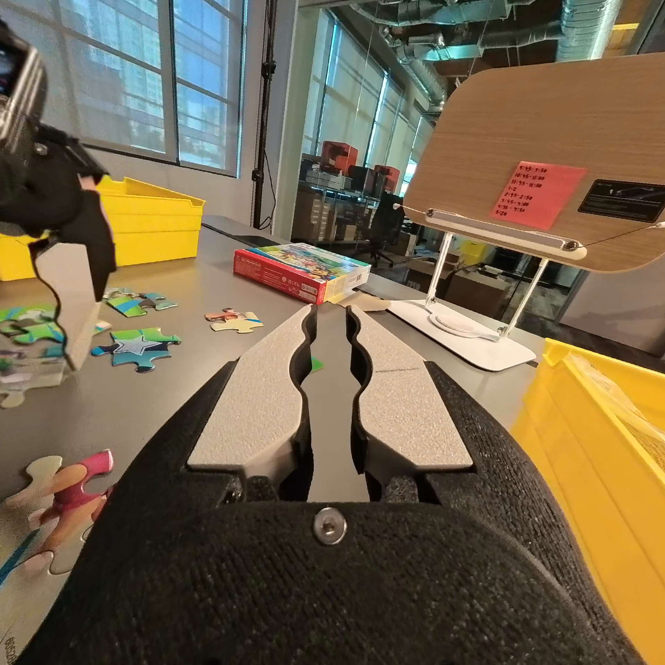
Q: What's the range from the camera to the red puzzle box at pixel <298, 269>?
A: roughly 45.9 cm
Q: Say how far the red puzzle box at pixel <298, 269> is from the spot at pixel <88, 362>.
A: roughly 29.9 cm
Q: Where along the depth axis is the spot at pixel <273, 360>, counting from the camera?
A: roughly 9.6 cm
Q: Compute the depth of the spot at pixel <400, 440> in camera coordinates.
A: roughly 6.9 cm
Q: Tell me how far into the scene the spot at pixel <23, 523> sits, measured from the camera.
A: roughly 13.1 cm
